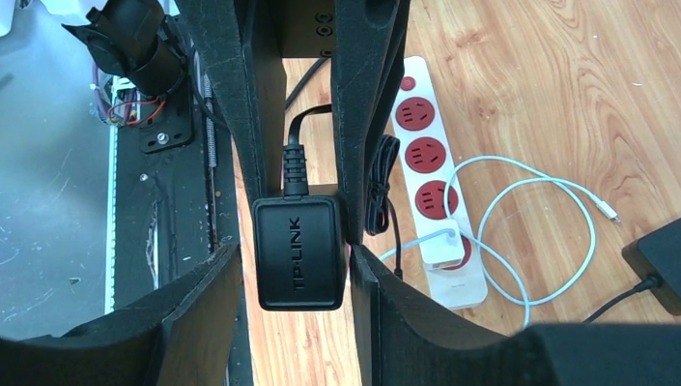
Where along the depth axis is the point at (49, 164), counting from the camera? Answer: 516 mm
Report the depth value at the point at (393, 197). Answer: 419 mm
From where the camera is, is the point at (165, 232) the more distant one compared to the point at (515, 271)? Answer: yep
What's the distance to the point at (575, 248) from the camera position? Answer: 372 mm
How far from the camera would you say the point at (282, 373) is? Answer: 379 mm
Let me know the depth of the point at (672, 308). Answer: 334 mm
